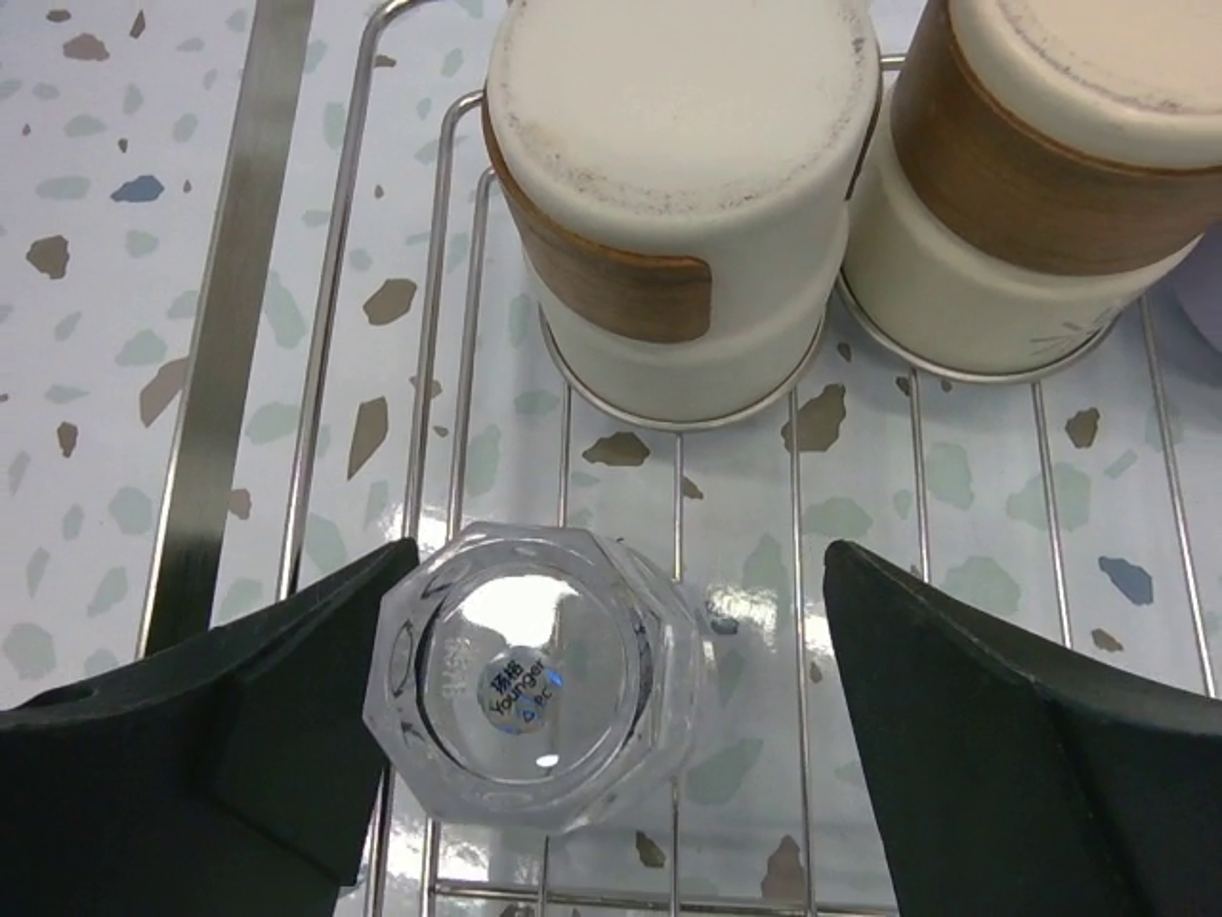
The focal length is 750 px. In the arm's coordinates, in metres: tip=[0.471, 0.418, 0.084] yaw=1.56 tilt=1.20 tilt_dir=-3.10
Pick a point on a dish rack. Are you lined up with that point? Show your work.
Dish rack: pixel (795, 459)
Spot straight below the gripper: (619, 560)
Error right in the image ≈ 0.043 m
Error up in the image ≈ 0.041 m
Image right, in the arm's axes = (cos(yaw), sin(yaw)) = (cos(1.56), sin(1.56)) = (0.011, 1.000)
Image up, in the arm's axes = (-sin(yaw), cos(yaw)) = (-1.000, 0.011)
Move = error right * image right + error up * image up = 0.043 * (0.011, 1.000) + 0.041 * (-1.000, 0.011) = (-0.041, 0.043) m
Goal = tip + move = (0.471, 0.418) + (-0.041, 0.043) = (0.430, 0.461) m
Length of the move = sqrt((-0.041)^2 + 0.043^2) = 0.059 m
Lined up (within 0.02 m)? 0.059 >= 0.02, so no
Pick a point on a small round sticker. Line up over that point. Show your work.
Small round sticker: pixel (520, 682)
Spot straight below the gripper: (619, 560)
Error right in the image ≈ -0.011 m
Error up in the image ≈ -0.024 m
Image right, in the arm's axes = (cos(yaw), sin(yaw)) = (cos(1.56), sin(1.56)) = (0.011, 1.000)
Image up, in the arm's axes = (-sin(yaw), cos(yaw)) = (-1.000, 0.011)
Move = error right * image right + error up * image up = -0.011 * (0.011, 1.000) + (-0.024) * (-1.000, 0.011) = (0.024, -0.011) m
Goal = tip + move = (0.471, 0.418) + (0.024, -0.011) = (0.495, 0.407) m
Length of the move = sqrt(0.024^2 + (-0.011)^2) = 0.026 m
Lined up before moving (within 0.02 m)? 0.026 >= 0.02, so no
